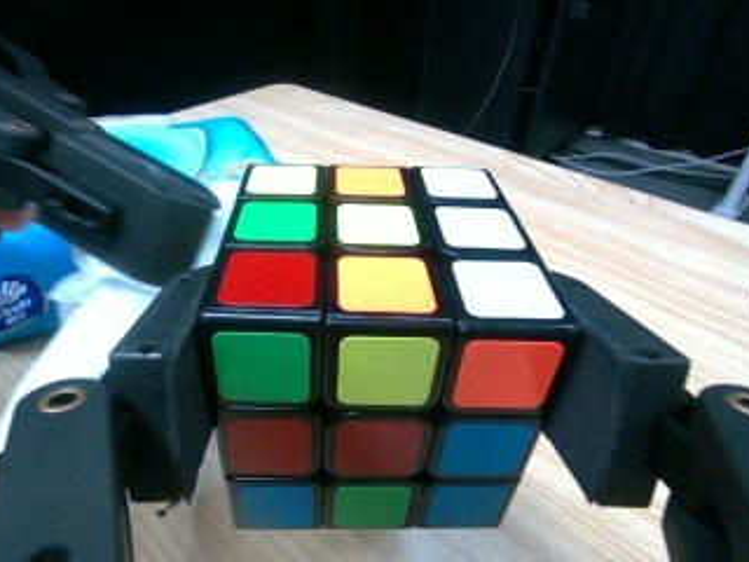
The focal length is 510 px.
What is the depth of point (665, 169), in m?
1.72
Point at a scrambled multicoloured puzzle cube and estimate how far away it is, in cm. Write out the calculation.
Pixel: (387, 333)
Edges: (202, 346), (569, 346)
Apparent size = 569 - 202 = 367 px
Physical size ≈ 4.9 cm
Depth = focal length × physical size / apparent size = 510 × 4.9 / 367 = 6.8 cm
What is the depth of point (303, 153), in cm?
47.0
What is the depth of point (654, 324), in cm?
27.5
